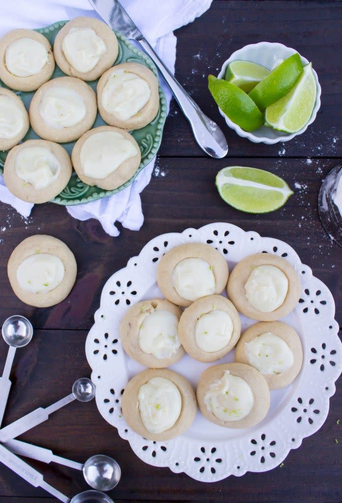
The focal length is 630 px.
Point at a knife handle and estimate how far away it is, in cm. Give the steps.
Position in the image: (192, 111)
Opposite edges: (142, 38), (223, 156)
Apparent size = sqrt((223 - 142)**2 + (156 - 38)**2) = 143 px
True size ~ 11.4 cm
Distance from the camera = focal length * true size / apparent size = 630 * 11.4 / 143 = 50.2 cm
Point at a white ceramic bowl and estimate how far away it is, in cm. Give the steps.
Position in the image: (269, 62)
Opposite edges: (261, 41), (273, 142)
Apparent size = sqrt((273 - 261)**2 + (142 - 41)**2) = 102 px
True size ~ 7.9 cm
Distance from the camera = focal length * true size / apparent size = 630 * 7.9 / 102 = 48.8 cm
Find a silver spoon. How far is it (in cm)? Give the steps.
Position in the image: (91, 468)
Opposite edges: (6, 443), (120, 478)
Apparent size = sqrt((120 - 6)**2 + (478 - 443)**2) = 119 px
True size ~ 9.3 cm
Distance from the camera = focal length * true size / apparent size = 630 * 9.3 / 119 = 49.2 cm
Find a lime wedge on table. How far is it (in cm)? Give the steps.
Position in the image: (252, 189)
Opposite edges: (215, 181), (288, 197)
Apparent size = sqrt((288 - 215)**2 + (197 - 181)**2) = 75 px
True size ~ 5.8 cm
Distance from the camera = focal length * true size / apparent size = 630 * 5.8 / 75 = 48.7 cm
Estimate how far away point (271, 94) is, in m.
0.462
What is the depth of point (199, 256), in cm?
47.5
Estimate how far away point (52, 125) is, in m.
0.471
